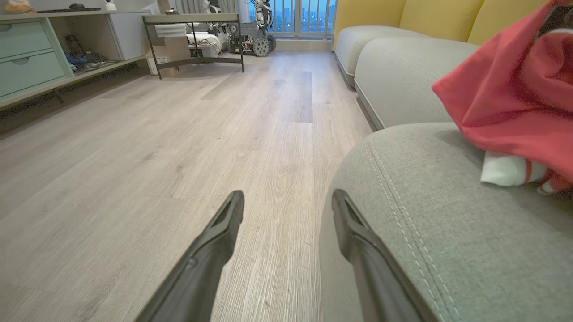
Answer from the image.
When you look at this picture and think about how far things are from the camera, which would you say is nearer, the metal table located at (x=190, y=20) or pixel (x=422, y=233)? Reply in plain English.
Should be pixel (x=422, y=233).
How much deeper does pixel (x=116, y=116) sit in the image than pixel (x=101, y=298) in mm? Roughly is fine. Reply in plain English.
Something like 800 mm.
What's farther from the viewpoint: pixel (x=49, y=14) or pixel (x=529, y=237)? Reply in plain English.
Pixel (x=49, y=14) is deeper.
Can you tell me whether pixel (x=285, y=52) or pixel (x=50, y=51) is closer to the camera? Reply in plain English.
That would be pixel (x=50, y=51).
